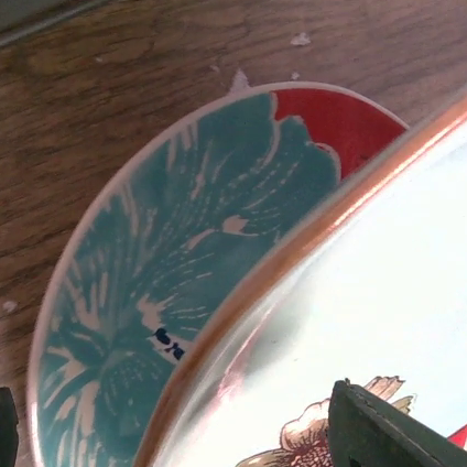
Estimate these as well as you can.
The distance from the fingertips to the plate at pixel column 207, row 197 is 0.081 m.
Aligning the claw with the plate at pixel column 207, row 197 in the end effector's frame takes 0.013 m right and 0.026 m up.
